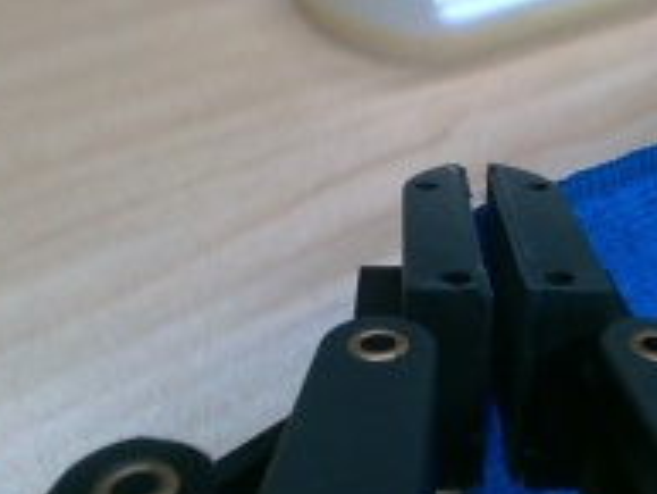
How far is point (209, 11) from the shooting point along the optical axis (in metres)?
0.20

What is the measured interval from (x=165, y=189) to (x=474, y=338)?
4.15 inches

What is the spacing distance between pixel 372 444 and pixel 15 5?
0.593 feet

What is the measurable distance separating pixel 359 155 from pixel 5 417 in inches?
3.63

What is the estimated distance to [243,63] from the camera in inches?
7.64

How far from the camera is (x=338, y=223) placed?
0.17 metres

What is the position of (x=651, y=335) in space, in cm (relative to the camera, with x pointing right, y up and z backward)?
(3.2, -0.9, -7.0)

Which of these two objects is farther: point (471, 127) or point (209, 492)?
point (471, 127)

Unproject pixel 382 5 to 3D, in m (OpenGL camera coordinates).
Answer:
(0.014, 0.063, -0.189)

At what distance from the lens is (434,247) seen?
0.08 m

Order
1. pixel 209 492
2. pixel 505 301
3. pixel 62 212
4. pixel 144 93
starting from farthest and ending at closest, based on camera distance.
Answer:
pixel 144 93 > pixel 62 212 > pixel 505 301 > pixel 209 492

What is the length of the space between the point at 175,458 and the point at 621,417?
0.04 metres

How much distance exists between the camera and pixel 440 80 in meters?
0.20

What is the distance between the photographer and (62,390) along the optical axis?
139 mm

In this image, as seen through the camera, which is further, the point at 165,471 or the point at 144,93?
the point at 144,93

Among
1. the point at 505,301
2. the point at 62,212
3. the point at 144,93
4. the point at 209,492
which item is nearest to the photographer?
the point at 209,492

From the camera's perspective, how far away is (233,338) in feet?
0.48

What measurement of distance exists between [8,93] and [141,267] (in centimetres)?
6.0

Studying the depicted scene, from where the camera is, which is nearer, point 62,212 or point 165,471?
point 165,471

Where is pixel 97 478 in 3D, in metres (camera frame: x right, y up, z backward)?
(-0.018, -0.018, -0.062)

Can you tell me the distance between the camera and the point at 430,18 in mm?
190

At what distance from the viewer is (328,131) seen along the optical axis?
0.18 metres

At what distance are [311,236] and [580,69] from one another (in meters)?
0.10
